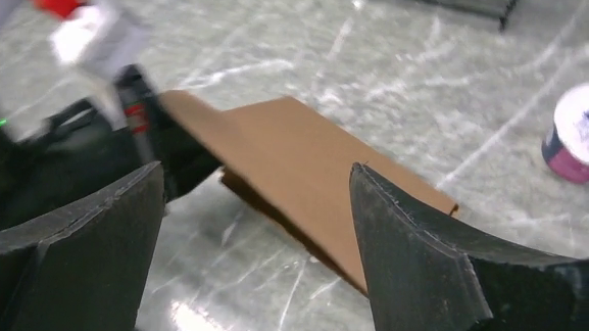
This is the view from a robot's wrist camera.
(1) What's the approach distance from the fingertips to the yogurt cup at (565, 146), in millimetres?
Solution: 95 millimetres.
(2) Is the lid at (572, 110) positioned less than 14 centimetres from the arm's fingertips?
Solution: No.
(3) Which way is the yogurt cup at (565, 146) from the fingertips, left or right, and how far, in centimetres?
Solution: 22.2 centimetres right.
